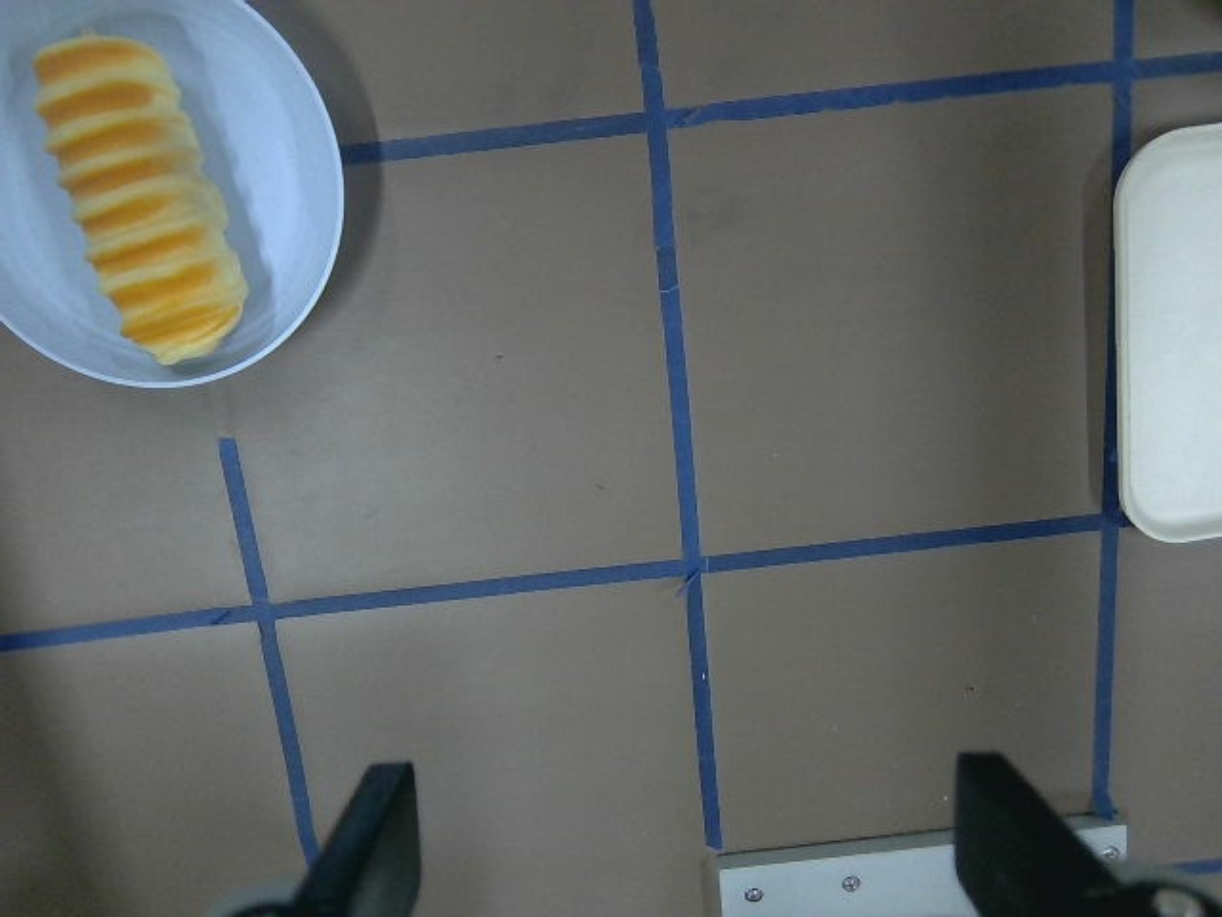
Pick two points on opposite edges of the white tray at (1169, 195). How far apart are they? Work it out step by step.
Real size ≈ 21.7 cm
Opposite edges: (1168, 134), (1168, 539)
Size in the image = 539 - 134 = 405 px
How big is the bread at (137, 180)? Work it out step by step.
Real size ≈ 15.0 cm
Opposite edges: (84, 37), (202, 353)
Size in the image = √((202 - 84)² + (353 - 37)²) = 337 px
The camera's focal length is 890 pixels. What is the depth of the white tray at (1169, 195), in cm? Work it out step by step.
Depth = focal length × real size / size in the image = 890 × 21.7 / 405 = 47.7 cm
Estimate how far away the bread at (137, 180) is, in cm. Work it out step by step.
Depth = focal length × real size / size in the image = 890 × 15.0 / 337 = 39.6 cm
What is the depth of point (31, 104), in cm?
43.8
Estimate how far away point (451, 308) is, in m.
0.468
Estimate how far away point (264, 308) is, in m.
0.463
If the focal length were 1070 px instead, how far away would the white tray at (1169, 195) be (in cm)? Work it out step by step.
Depth = focal length × real size / size in the image = 1070 × 21.7 / 405 = 57.3 cm
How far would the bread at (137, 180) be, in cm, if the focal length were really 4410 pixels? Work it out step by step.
Depth = focal length × real size / size in the image = 4410 × 15.0 / 337 = 196.3 cm
